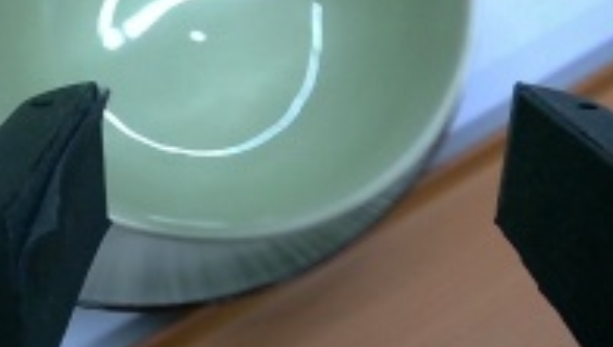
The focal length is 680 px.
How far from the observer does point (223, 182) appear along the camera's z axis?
0.20 metres

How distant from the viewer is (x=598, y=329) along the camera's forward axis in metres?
0.09

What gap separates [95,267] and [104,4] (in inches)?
3.19

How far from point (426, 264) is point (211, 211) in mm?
69

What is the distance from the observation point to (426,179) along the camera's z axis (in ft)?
0.69

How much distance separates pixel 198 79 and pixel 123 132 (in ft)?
0.09

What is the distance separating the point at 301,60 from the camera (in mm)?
212

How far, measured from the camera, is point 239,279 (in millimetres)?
178

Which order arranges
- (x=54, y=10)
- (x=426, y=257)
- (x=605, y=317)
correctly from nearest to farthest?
(x=605, y=317), (x=54, y=10), (x=426, y=257)

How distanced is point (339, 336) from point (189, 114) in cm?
7.9

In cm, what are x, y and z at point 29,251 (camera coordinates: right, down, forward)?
(-2.9, 0.8, 7.0)

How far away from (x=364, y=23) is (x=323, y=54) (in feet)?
0.06

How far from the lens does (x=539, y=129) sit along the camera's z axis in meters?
0.10

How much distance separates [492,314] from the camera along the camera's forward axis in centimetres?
21.6

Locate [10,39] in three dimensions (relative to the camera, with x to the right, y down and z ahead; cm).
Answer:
(-8.3, -3.7, 18.0)

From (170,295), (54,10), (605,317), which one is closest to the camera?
(605,317)

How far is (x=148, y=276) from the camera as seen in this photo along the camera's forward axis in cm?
17.8

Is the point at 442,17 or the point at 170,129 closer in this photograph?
the point at 442,17

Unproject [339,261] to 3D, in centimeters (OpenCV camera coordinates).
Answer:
(0.9, 2.6, 21.0)

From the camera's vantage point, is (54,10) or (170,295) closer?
(170,295)

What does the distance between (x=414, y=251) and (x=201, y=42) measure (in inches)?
3.61

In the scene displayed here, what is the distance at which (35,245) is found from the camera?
0.235 ft
